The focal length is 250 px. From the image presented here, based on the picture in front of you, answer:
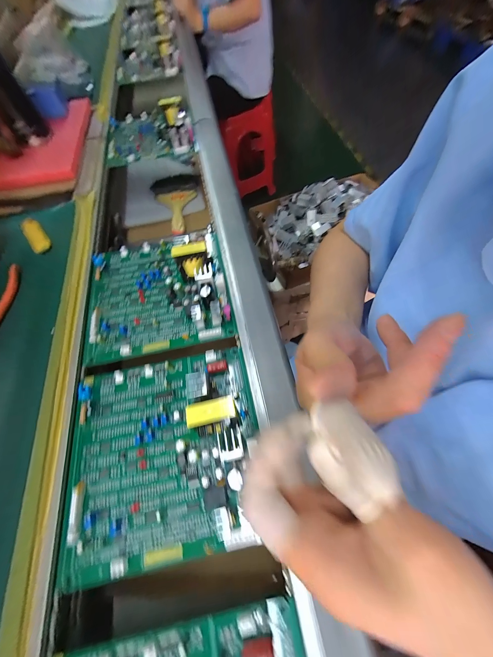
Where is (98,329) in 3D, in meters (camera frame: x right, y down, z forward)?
(-0.186, 0.001, 0.310)

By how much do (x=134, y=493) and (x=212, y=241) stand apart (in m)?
0.329

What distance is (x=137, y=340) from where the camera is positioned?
0.303 meters

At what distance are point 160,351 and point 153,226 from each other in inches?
15.37

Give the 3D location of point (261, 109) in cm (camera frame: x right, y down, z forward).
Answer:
(7.7, -114.1, 128.8)

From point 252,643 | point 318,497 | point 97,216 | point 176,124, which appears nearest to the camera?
point 318,497

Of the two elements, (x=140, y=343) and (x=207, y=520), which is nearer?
(x=207, y=520)

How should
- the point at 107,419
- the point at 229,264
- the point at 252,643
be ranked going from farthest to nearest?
the point at 229,264
the point at 107,419
the point at 252,643

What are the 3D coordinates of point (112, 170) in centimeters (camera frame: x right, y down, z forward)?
(-27.2, -32.1, 50.1)

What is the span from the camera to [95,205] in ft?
1.398

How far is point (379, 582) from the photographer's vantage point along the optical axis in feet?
0.309

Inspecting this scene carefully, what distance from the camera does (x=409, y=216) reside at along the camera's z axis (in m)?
0.221

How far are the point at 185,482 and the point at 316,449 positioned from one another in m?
0.164

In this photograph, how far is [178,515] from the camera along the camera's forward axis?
0.720 feet

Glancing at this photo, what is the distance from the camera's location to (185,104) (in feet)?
3.045

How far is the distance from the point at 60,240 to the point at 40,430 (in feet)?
0.963

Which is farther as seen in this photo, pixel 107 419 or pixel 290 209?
pixel 290 209

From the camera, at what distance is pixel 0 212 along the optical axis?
1.359 feet

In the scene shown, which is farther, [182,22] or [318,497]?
[182,22]

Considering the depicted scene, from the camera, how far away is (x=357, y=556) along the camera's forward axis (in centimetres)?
10.1

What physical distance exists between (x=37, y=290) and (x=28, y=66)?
0.785 meters

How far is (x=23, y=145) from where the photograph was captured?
0.478m

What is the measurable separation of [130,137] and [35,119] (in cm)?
16.7
